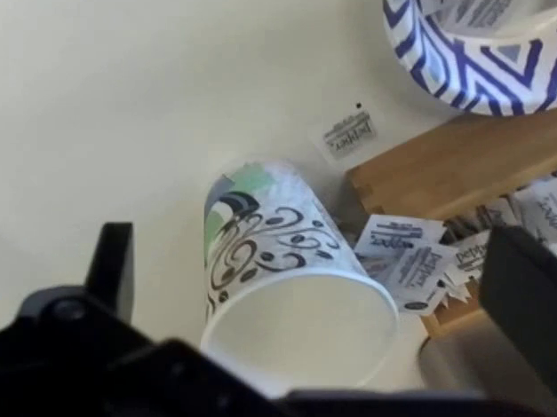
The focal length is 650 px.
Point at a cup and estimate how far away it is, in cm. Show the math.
Location: (299, 331)
Opposite edges: (205, 277), (375, 281)
Apparent size = √((375 − 205)² + (281 − 277)²) = 170 px
True size ≈ 7.6 cm
Distance = focal length × true size / apparent size = 650 × 7.6 / 170 = 29.1 cm
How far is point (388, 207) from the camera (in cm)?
33.9
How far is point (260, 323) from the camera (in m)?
0.28
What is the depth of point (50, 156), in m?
0.35
